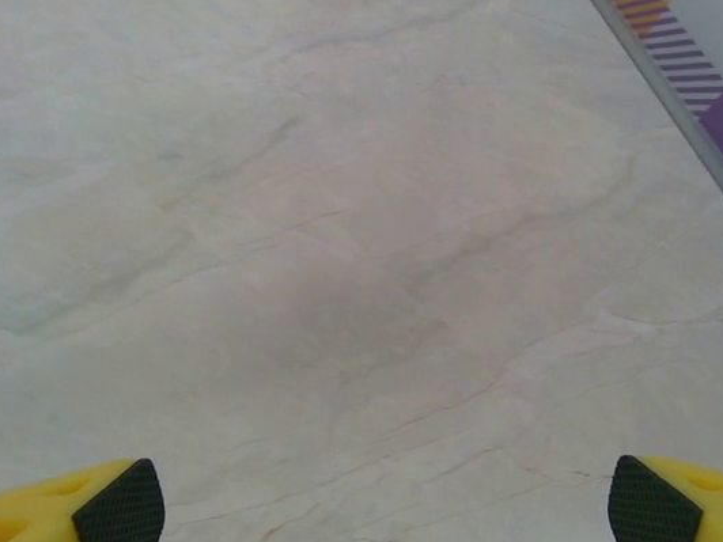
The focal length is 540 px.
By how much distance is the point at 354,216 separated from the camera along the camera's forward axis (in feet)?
0.960

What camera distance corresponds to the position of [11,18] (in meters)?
0.336

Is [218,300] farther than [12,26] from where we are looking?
No

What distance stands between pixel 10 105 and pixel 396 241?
231 mm

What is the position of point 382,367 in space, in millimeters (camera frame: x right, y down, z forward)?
(10, 46, 255)

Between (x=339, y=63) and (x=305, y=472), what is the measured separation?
0.811 feet

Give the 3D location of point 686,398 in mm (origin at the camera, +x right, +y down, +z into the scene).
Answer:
(163, 64, 260)

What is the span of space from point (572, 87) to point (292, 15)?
0.192m

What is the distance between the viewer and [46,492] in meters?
0.077

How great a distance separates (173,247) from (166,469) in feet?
0.357

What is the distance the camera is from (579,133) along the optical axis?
0.334 metres

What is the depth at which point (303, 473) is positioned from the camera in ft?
0.758

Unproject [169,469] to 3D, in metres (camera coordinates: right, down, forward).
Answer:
(-0.082, 0.085, 0.228)

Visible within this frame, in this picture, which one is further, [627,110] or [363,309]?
[627,110]

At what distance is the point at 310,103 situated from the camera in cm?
32.6

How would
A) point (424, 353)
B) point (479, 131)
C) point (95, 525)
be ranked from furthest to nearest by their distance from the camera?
point (479, 131) → point (424, 353) → point (95, 525)

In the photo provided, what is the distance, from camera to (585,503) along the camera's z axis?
0.766ft

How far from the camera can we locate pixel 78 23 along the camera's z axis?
339mm

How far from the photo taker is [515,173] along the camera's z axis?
316mm

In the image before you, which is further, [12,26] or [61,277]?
[12,26]

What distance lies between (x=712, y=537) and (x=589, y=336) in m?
0.221

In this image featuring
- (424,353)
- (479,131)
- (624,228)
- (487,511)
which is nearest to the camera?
(487,511)

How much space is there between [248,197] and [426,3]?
20.1 centimetres
